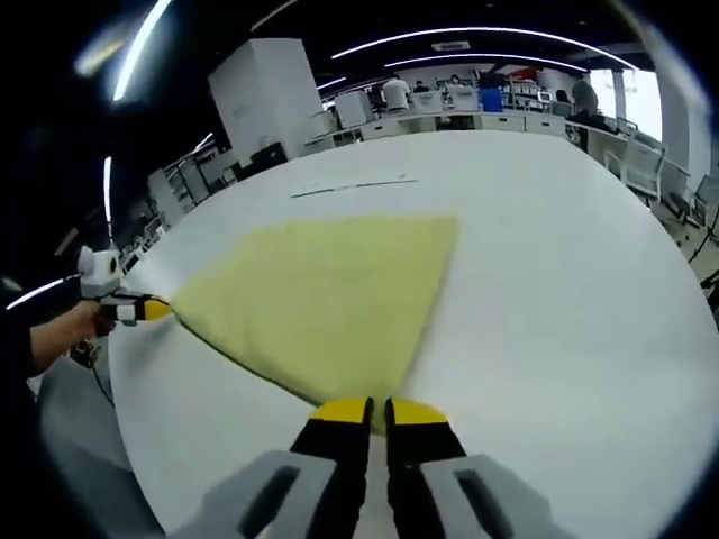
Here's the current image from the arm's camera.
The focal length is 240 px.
Query: the depth at the spot at x=309, y=274? Use a full sentence.
Result: The camera sees the spot at x=309, y=274 at a depth of 22.8 cm.
Query: the depth at the spot at x=509, y=227? Use a full sentence.
Result: The camera sees the spot at x=509, y=227 at a depth of 21.3 cm.
Query: the depth at the spot at x=403, y=245? Use a full sentence.
Result: The camera sees the spot at x=403, y=245 at a depth of 22.3 cm.
Query: the depth at the spot at x=227, y=140? Use a full sentence.
Result: The camera sees the spot at x=227, y=140 at a depth of 240.7 cm.
